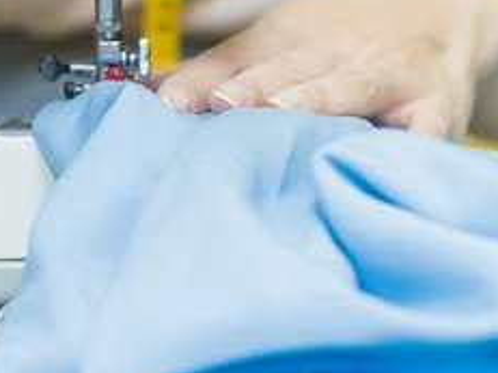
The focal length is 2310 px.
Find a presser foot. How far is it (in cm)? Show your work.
Position in the image: (98, 72)
Opposite edges: (42, 76), (149, 59)
Apparent size = √((149 − 42)² + (76 − 59)²) = 108 px
Physical size ≈ 3.2 cm
Depth = focal length × physical size / apparent size = 2310 × 3.2 / 108 = 68.4 cm
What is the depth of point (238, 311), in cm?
48.7
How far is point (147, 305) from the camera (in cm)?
49.4
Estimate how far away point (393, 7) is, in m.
0.75
